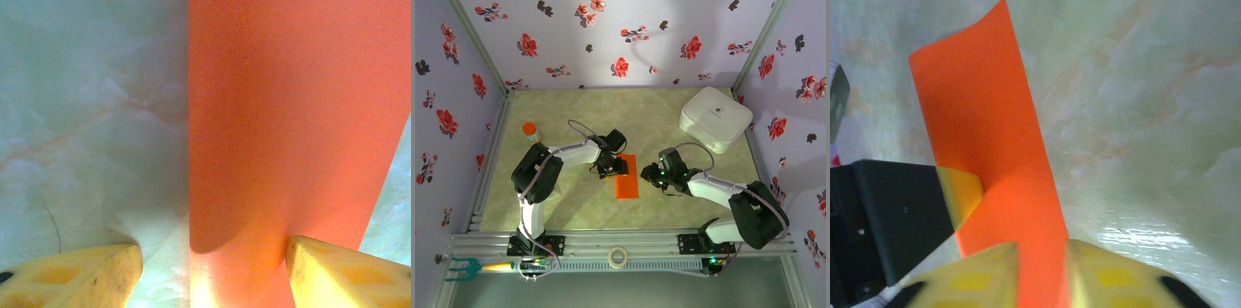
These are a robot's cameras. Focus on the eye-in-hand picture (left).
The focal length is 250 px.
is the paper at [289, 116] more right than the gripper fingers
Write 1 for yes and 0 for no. 1
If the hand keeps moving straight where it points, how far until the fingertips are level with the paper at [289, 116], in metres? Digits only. 0.005
